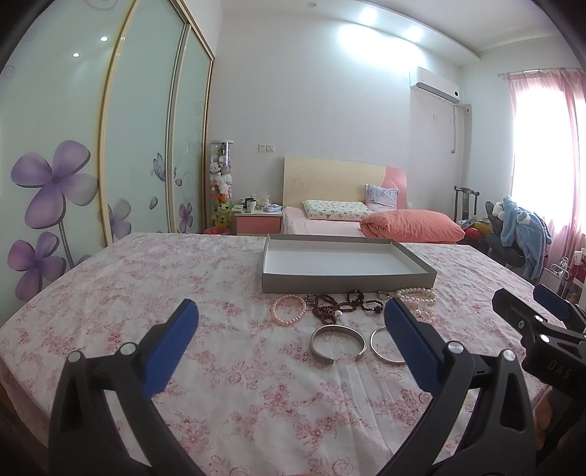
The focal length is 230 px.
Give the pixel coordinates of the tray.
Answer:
(330,283)

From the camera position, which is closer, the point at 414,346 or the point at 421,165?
the point at 414,346

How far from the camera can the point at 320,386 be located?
0.185 meters

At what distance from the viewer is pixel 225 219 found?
7.297 ft

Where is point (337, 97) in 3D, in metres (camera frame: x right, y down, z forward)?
(0.504, -1.587, 2.135)

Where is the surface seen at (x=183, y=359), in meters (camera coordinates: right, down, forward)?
(-0.118, 0.131, 0.198)

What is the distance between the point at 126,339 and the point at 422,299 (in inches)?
17.52

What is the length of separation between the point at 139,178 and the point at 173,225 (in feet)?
1.796

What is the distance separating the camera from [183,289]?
0.331 metres

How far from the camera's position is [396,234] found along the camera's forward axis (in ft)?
4.282

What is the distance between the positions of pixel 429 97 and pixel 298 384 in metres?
3.377

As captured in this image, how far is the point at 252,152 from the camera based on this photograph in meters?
2.267

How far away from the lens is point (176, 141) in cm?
148.3

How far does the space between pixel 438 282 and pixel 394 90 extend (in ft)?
9.035

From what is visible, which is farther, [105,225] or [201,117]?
[201,117]

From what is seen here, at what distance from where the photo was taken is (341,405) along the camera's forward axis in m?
0.161

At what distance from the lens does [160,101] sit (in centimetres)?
112.8

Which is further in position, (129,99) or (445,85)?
(445,85)
